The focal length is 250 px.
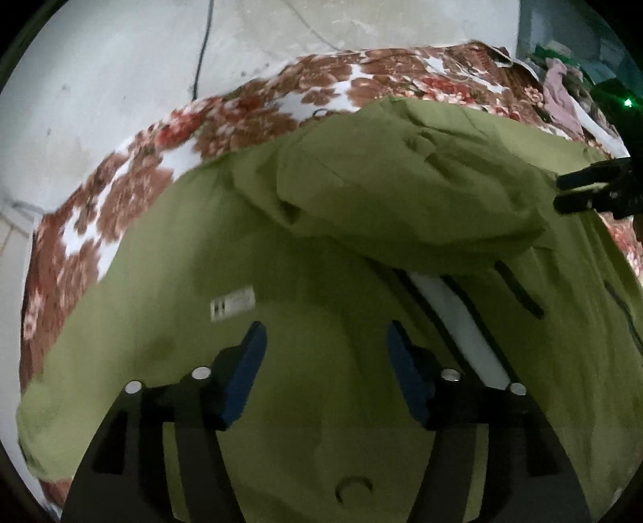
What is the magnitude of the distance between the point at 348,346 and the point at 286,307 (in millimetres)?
65

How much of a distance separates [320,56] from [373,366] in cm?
69.8

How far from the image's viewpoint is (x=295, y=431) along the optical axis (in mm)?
160

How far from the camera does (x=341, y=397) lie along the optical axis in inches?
6.83

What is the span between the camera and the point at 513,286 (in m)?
0.201

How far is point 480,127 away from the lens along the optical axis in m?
0.345

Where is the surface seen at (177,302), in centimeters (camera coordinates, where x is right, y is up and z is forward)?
(-15.8, -4.0, 22.7)

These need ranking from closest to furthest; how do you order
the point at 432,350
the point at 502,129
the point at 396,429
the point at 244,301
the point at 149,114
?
the point at 396,429 → the point at 432,350 → the point at 244,301 → the point at 502,129 → the point at 149,114

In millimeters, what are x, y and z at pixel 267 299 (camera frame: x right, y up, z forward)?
(-53, -32, 223)

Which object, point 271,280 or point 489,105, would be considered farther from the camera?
point 489,105

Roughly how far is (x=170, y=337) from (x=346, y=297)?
18.3 cm

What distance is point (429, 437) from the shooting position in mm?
147

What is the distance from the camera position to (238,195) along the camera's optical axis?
29.6 cm

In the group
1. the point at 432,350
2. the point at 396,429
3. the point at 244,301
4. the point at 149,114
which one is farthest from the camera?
the point at 149,114

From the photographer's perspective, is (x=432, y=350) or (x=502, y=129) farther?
(x=502, y=129)

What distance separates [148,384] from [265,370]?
134 millimetres

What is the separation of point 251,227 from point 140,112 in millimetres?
549

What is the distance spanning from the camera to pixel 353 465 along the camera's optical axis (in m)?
0.142

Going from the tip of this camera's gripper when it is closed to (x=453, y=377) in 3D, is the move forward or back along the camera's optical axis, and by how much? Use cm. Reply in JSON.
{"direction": "back", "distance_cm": 5.8}

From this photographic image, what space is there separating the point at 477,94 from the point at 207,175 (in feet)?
2.313

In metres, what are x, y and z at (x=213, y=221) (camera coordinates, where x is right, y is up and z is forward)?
(-0.137, 0.053, 0.279)

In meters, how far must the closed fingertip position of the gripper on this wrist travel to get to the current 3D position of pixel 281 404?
0.095

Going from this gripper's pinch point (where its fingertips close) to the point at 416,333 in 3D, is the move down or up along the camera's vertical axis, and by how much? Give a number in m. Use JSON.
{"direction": "down", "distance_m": 0.025}

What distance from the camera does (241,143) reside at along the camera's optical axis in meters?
0.394

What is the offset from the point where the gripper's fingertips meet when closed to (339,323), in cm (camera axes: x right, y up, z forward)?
(1.2, -1.6, 7.7)

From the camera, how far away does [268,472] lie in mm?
140

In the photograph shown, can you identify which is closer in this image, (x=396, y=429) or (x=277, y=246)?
(x=396, y=429)
